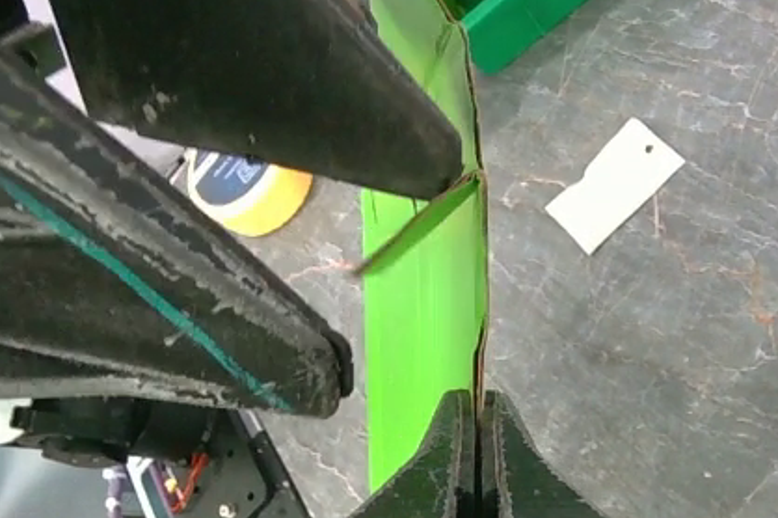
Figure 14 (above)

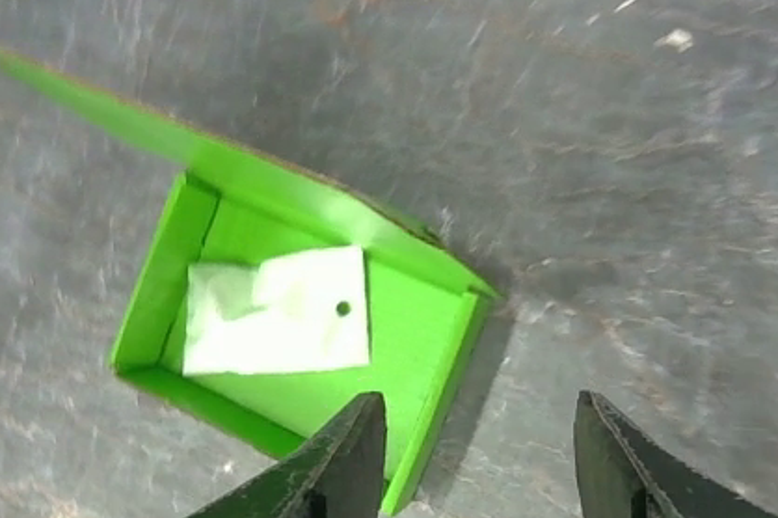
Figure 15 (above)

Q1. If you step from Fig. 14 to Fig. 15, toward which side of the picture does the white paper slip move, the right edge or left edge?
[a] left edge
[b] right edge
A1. [a] left edge

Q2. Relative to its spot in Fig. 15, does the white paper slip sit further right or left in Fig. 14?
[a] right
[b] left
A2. [a] right

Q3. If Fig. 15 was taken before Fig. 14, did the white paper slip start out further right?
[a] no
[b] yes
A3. [a] no

